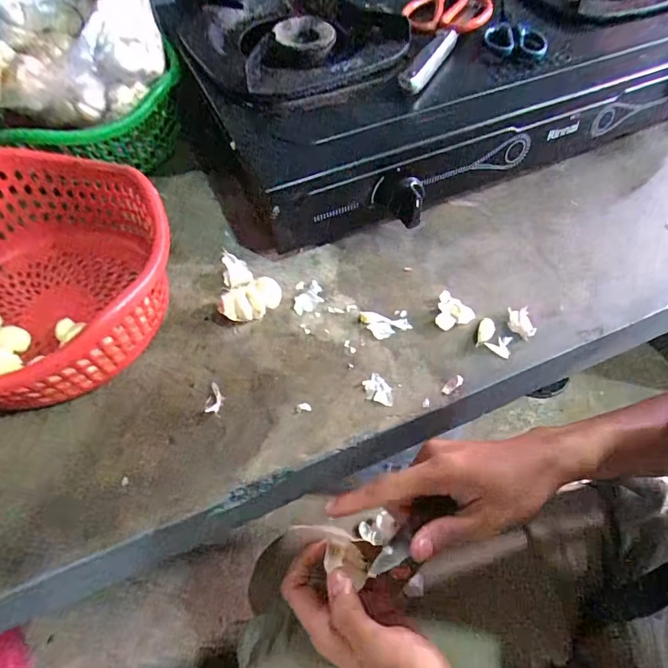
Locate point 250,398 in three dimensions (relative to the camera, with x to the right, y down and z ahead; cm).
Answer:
(-6.5, 5.3, 36.5)

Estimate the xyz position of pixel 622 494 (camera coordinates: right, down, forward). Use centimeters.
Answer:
(29.5, 16.5, 42.6)

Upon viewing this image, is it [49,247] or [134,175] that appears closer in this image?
[134,175]

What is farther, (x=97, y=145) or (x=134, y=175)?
(x=97, y=145)

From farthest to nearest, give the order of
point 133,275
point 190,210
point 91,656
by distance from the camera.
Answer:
point 91,656 > point 190,210 > point 133,275

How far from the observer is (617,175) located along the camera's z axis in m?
0.503

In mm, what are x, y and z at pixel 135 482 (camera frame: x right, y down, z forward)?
(-141, 108, 334)

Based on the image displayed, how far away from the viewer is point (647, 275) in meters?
0.414

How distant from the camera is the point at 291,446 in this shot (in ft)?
1.125

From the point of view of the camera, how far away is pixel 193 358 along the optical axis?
0.387m

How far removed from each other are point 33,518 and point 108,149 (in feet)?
1.098

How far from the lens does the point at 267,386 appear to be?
1.218 ft

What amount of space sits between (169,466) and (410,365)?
0.663 ft

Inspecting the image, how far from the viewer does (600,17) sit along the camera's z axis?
0.480m

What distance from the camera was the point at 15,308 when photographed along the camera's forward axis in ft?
1.362

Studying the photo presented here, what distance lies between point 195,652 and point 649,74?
119.7 centimetres

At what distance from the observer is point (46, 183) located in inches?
16.68

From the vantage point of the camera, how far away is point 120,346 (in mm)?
352

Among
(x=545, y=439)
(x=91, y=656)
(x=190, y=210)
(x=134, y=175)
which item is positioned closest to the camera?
(x=545, y=439)

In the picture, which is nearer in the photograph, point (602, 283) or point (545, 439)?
point (545, 439)

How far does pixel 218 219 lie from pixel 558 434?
15.01 inches

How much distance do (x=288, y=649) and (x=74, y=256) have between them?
39.3cm

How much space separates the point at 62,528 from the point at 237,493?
0.116 meters
